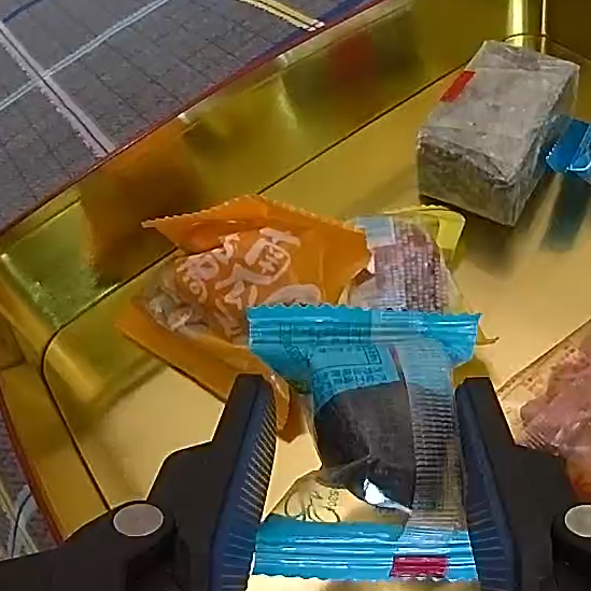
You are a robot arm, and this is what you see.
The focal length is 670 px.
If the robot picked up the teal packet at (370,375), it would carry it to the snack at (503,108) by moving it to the right in the frame.
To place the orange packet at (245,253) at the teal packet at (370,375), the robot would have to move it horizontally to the right in the image.
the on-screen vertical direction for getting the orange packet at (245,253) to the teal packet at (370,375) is down
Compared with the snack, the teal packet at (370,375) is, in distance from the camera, closer.
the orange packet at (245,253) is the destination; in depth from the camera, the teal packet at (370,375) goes farther
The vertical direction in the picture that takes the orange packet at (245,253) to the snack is up.
